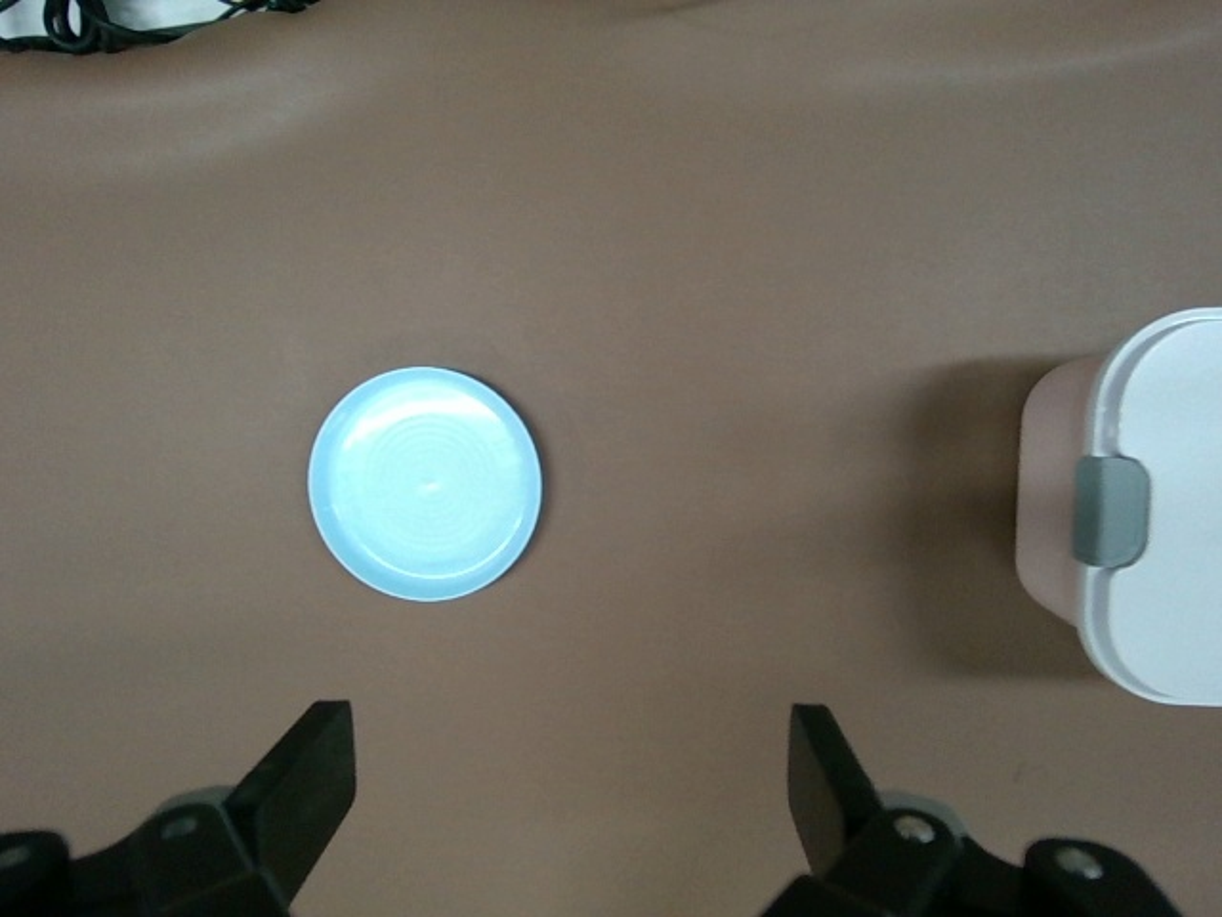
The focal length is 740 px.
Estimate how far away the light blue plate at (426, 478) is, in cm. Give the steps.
Real size ≈ 18.6 cm
Edge pixels: (425, 367), (425, 600)
Apparent size = 600 - 367 = 233 px
Distance = focal length × real size / apparent size = 740 × 18.6 / 233 = 59.1 cm
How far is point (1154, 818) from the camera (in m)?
0.599
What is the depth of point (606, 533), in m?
0.598
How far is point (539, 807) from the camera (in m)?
0.619
